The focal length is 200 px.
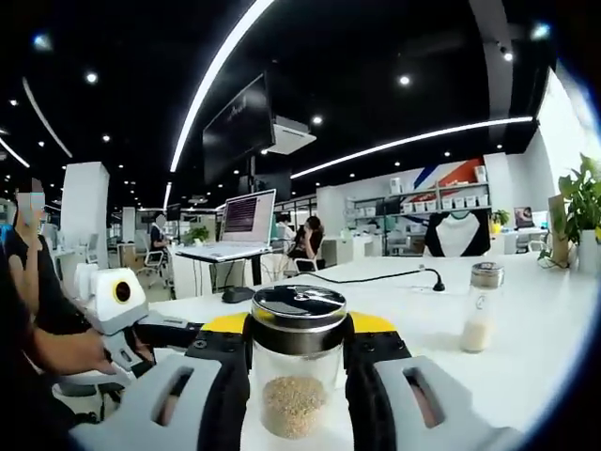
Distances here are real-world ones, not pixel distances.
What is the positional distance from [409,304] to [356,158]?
513.4cm

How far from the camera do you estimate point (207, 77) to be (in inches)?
57.52

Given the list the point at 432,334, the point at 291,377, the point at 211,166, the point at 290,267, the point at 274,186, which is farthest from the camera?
the point at 290,267

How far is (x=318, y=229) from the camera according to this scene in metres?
2.528

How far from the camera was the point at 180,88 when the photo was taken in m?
1.933

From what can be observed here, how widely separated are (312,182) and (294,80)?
3.595 metres

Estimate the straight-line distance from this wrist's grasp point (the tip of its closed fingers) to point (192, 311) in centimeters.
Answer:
40.7

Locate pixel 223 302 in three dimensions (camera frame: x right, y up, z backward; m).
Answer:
(-0.204, -0.207, -0.479)

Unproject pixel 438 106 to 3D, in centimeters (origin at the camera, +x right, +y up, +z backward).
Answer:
(241.4, 205.9, -234.1)

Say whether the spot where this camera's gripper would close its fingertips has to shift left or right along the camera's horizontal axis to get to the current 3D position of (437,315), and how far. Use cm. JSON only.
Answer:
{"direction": "right", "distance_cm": 26.2}

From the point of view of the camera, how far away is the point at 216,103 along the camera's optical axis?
8.377 ft

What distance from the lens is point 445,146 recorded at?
364.3 centimetres

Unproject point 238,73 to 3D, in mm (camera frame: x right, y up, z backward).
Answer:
(-813, 2023, -1988)

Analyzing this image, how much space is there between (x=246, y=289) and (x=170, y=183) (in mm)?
5950

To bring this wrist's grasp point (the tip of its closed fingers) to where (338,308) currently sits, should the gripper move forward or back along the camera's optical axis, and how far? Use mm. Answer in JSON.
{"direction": "back", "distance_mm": 35}

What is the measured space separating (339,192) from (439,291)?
17.745 feet

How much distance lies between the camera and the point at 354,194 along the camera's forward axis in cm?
544.5

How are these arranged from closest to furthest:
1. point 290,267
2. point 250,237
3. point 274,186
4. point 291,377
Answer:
point 291,377 → point 250,237 → point 274,186 → point 290,267

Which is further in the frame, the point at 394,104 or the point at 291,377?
the point at 394,104

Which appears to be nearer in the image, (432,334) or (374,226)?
(432,334)

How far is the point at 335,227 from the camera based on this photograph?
5567 mm

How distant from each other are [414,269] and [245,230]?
2.435ft

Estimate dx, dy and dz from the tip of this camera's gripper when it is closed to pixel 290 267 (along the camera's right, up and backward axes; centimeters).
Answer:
(-11.6, -47.5, -233.8)

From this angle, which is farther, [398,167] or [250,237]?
[398,167]

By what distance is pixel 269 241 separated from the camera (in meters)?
0.758

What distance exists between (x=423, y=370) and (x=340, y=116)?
374.3cm

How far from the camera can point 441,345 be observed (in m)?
0.196
